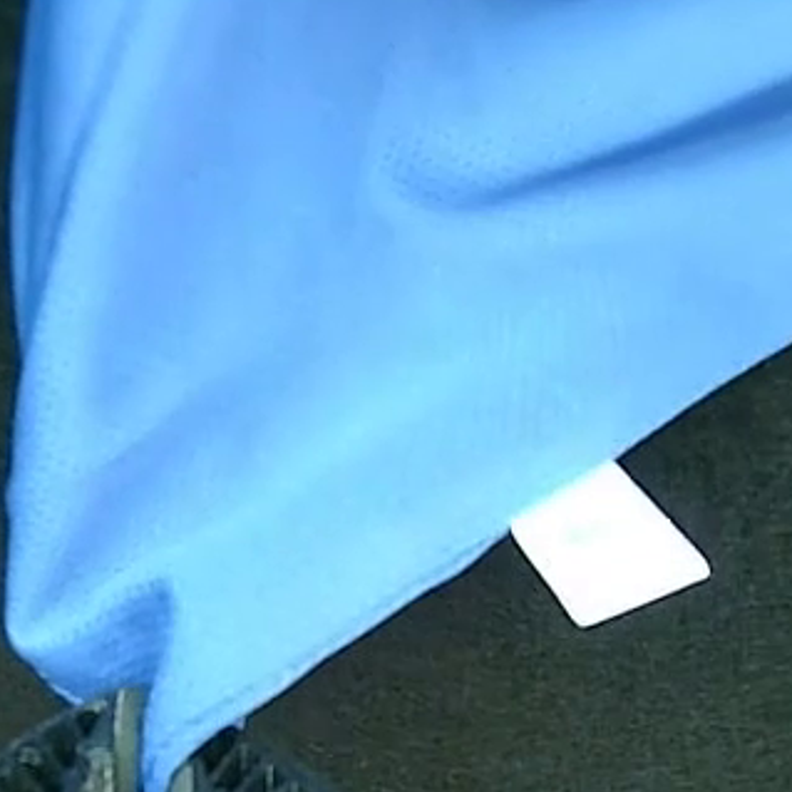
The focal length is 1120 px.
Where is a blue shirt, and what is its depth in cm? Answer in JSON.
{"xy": [423, 286], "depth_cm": 14.3}
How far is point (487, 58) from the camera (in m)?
0.13
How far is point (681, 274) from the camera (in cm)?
14.6
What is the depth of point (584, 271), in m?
0.14
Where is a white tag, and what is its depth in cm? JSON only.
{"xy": [609, 544], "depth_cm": 18.9}
